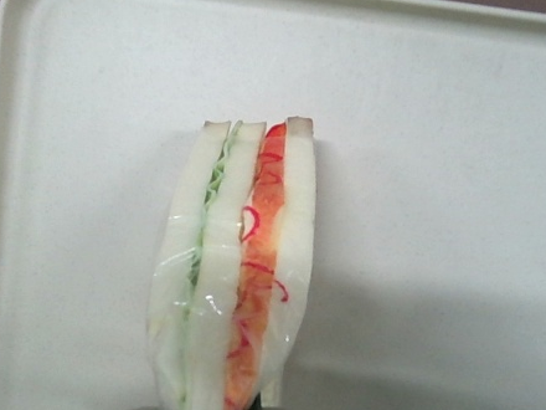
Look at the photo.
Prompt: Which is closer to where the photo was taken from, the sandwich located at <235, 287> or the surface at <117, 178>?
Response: sandwich located at <235, 287>

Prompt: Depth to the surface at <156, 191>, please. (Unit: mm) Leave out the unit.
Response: 231

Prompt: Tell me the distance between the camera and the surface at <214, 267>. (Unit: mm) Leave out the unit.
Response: 124

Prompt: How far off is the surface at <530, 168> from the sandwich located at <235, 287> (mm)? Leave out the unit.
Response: 169

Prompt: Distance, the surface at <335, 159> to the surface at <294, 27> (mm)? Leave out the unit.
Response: 63

